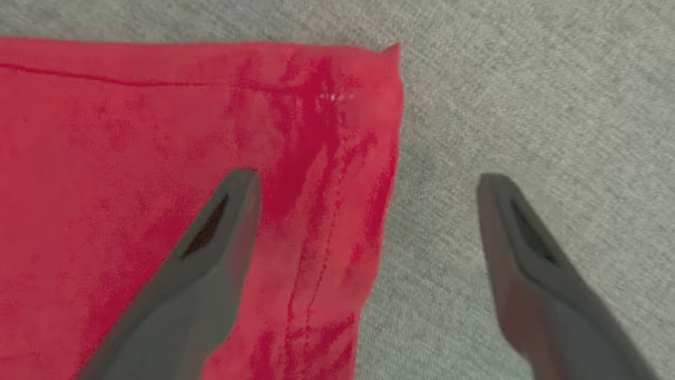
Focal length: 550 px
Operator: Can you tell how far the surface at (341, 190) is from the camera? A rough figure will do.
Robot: ~14cm
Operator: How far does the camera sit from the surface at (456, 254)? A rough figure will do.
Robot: ~15cm
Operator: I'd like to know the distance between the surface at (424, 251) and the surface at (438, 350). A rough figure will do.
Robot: ~3cm
